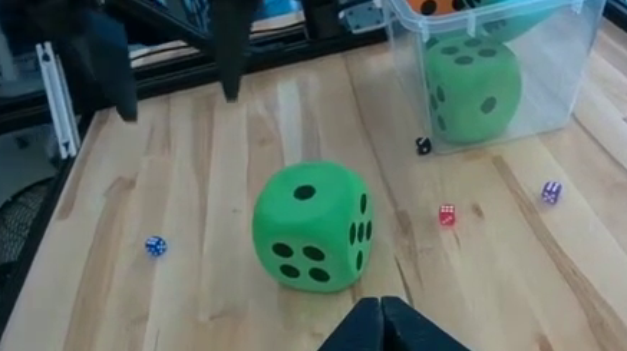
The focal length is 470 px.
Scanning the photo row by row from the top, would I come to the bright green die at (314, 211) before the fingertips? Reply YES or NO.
YES.
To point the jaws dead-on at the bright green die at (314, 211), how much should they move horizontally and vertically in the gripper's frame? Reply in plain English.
Move the gripper 32 millimetres left and 44 millimetres down.
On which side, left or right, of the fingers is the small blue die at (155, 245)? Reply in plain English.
Going by the photo, left.
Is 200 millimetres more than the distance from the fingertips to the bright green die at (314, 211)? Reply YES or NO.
NO
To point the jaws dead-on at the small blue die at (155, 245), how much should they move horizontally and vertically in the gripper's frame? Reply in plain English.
To line the gripper up with the small blue die at (155, 245) in its own frame, it should move 194 millimetres left and 107 millimetres down.
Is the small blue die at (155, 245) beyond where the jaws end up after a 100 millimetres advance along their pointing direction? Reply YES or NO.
YES
